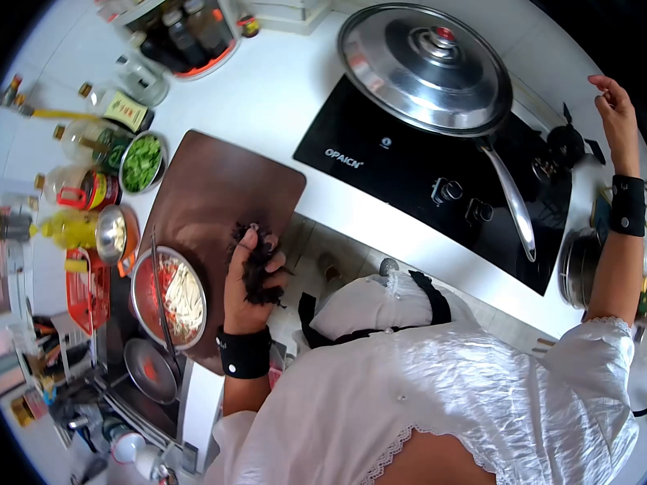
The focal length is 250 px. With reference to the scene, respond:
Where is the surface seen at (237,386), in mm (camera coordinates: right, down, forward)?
(-113, 179, 262)

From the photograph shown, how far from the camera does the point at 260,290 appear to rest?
0.265 meters

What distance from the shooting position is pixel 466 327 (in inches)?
8.30

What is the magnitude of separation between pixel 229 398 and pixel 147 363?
2.442ft

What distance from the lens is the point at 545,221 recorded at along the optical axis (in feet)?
2.710

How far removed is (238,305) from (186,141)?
1.477ft

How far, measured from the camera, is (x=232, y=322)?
264 millimetres

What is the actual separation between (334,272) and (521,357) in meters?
1.077

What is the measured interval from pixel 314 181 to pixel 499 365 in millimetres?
440

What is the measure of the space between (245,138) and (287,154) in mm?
105

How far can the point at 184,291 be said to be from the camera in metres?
0.435

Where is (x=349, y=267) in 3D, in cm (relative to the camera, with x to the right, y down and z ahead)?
(13.2, 12.7, 124.2)

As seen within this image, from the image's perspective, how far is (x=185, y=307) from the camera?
42.2 cm

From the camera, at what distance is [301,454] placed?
13.9 cm

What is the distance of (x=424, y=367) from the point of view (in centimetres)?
17.6

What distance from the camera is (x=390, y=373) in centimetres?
17.9

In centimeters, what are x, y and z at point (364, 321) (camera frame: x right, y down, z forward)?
(5.0, 9.9, 29.8)
